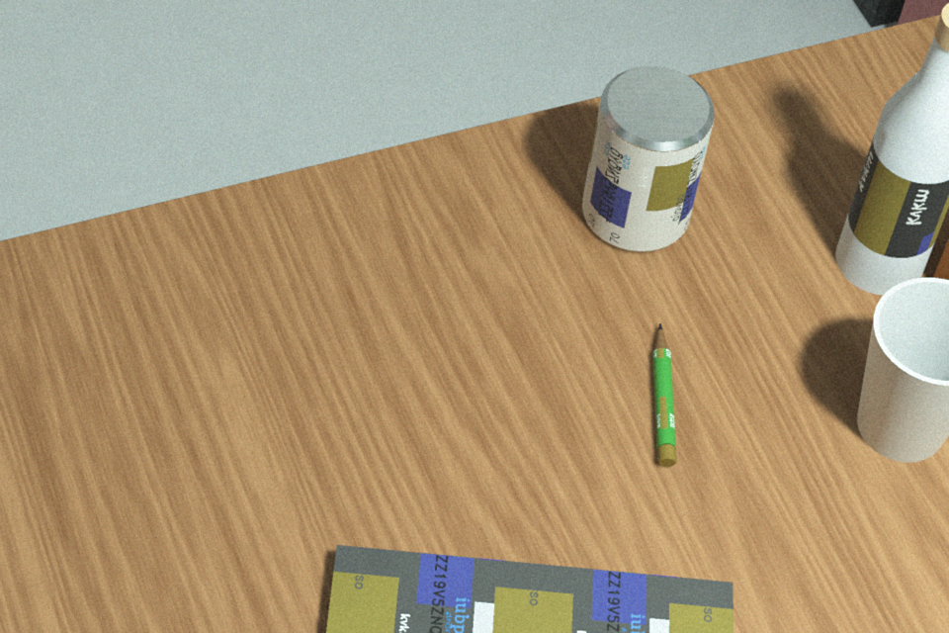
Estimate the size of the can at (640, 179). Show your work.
True span ~ 12.6 cm
Endpoints: (624, 249), (666, 68)
Span in pixels = sqrt((666 - 624)**2 + (249 - 68)**2) = 186 px
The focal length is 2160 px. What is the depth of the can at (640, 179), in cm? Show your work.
Distance = focal length * true span / span in pixels = 2160 * 12.6 / 186 = 146.3 cm
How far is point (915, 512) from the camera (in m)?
1.346
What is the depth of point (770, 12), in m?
2.873
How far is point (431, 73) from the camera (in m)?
2.759
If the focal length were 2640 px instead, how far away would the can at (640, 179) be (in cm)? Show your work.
Distance = focal length * true span / span in pixels = 2640 * 12.6 / 186 = 178.8 cm
